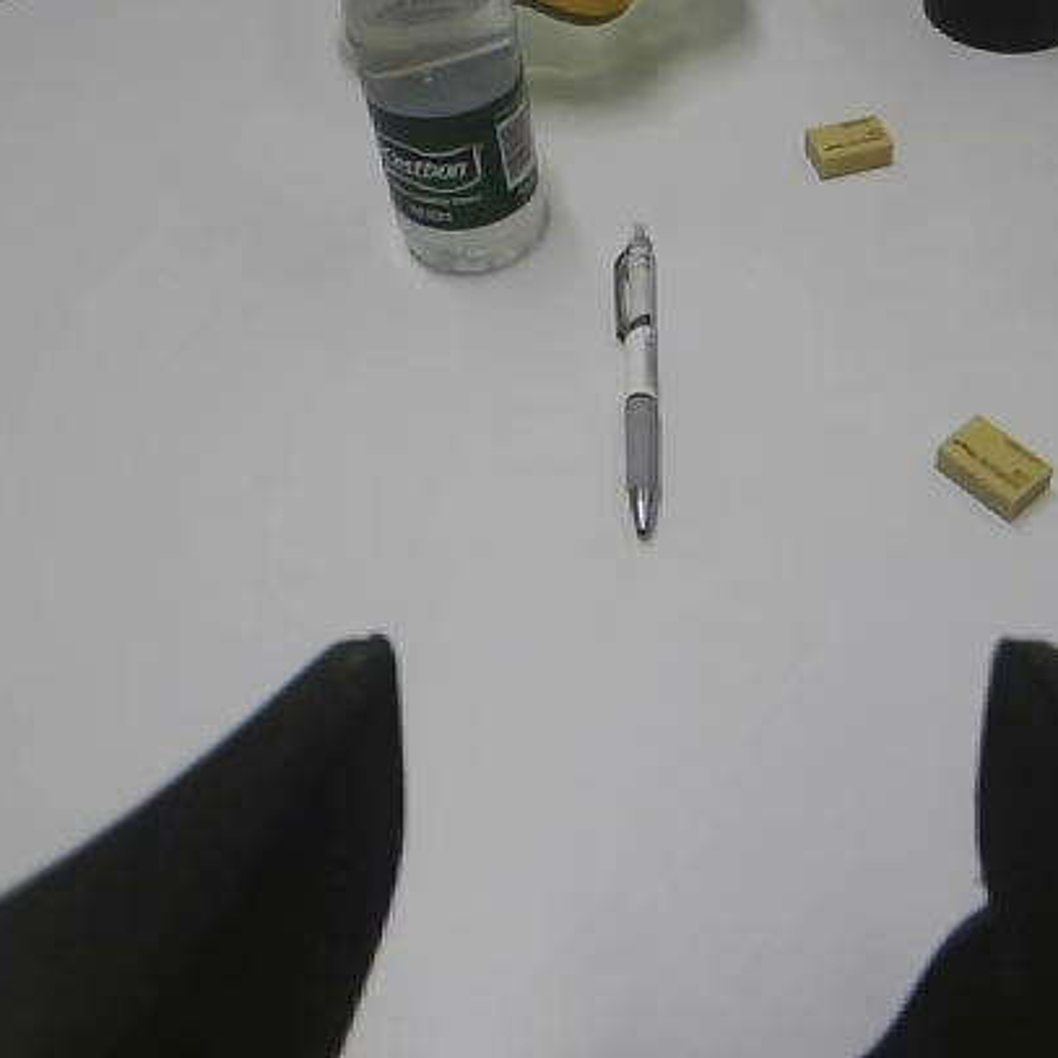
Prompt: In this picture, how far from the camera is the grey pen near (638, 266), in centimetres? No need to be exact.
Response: about 49 cm

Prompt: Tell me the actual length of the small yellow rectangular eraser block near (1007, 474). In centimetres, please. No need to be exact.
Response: about 3 cm

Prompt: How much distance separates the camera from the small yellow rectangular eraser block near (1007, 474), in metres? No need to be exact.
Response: about 0.42 m

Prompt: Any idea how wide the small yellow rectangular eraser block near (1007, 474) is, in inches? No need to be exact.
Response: about 1 in

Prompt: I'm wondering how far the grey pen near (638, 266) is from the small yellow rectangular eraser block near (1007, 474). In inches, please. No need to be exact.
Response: about 6 in

